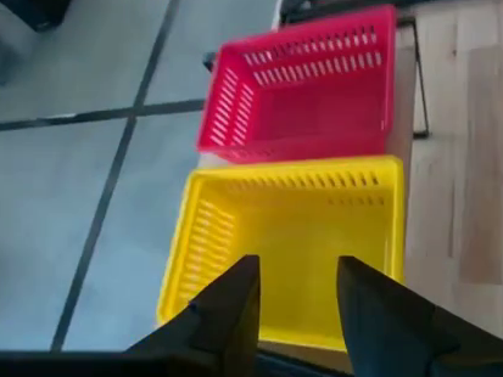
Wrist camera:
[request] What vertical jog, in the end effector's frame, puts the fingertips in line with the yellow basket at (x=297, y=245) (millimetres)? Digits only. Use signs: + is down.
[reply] 75
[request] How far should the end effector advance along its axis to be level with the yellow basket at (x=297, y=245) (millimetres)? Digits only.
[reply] 178
